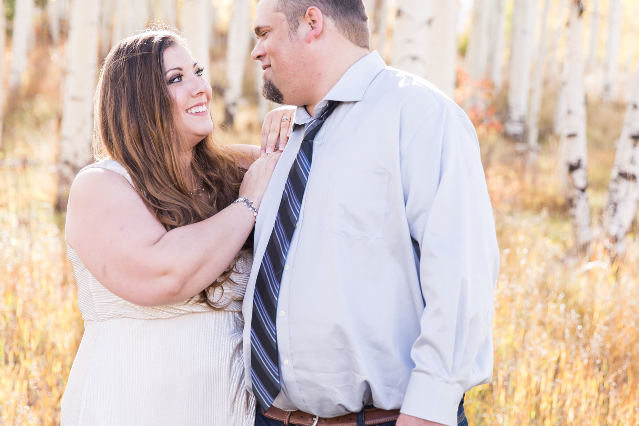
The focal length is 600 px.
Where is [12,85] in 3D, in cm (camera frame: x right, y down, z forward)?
(-694, -289, 1403)

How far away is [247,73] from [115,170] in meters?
19.6

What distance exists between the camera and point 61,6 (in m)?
20.7

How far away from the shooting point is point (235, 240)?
1871mm

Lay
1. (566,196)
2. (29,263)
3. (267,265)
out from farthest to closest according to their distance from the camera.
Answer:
(566,196) > (29,263) > (267,265)

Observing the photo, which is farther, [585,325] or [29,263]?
[29,263]

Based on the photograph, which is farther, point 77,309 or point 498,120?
point 498,120

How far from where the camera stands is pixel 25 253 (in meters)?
5.12

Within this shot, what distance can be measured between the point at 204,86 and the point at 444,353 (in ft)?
4.15

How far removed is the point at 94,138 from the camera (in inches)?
84.3

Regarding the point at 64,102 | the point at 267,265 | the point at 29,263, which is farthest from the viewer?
the point at 64,102

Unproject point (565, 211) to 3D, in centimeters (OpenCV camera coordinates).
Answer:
(424, -2, 1001)

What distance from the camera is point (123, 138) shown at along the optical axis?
79.7 inches

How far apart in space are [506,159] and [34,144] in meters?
9.13

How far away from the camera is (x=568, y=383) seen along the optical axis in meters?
3.04

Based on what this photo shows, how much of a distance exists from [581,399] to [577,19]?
5.06 metres

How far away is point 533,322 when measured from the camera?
3.60 m

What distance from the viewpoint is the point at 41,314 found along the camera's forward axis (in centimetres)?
409

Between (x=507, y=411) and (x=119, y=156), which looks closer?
(x=119, y=156)

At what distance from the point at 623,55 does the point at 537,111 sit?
21.4 metres

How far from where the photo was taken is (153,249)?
5.77 feet

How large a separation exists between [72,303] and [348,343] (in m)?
3.12

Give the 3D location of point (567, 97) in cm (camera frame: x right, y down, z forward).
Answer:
(281, -131, 659)
